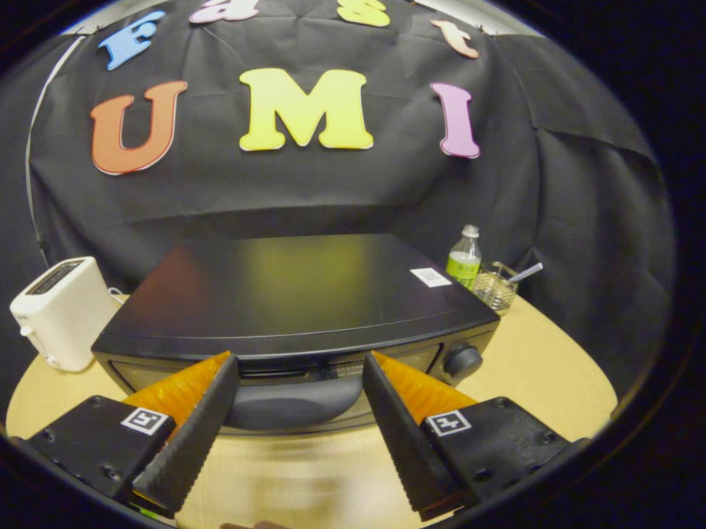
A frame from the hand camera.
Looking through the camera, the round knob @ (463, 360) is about 18 cm away.
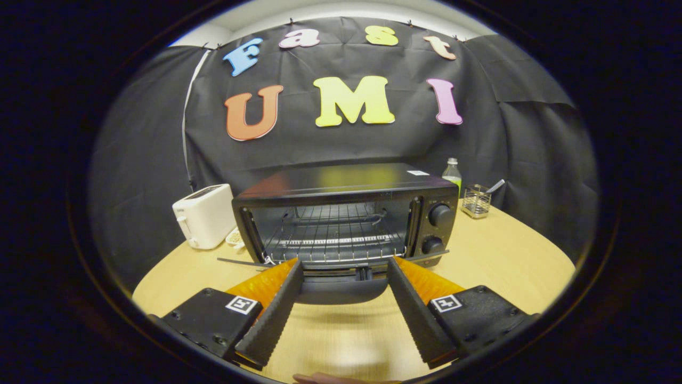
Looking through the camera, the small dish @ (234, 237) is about 41 cm away.
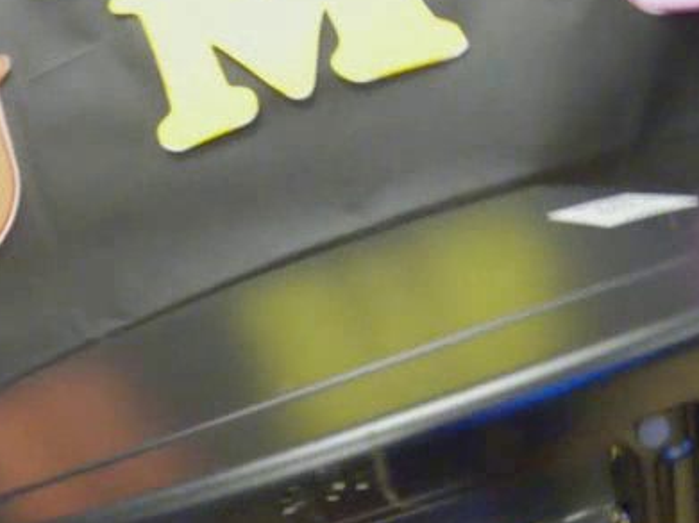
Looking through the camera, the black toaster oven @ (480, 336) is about 9 cm away.
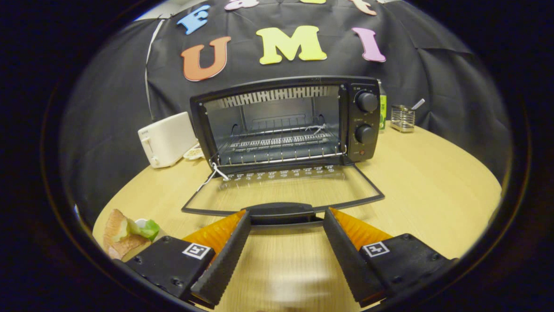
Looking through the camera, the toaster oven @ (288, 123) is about 48 cm away.
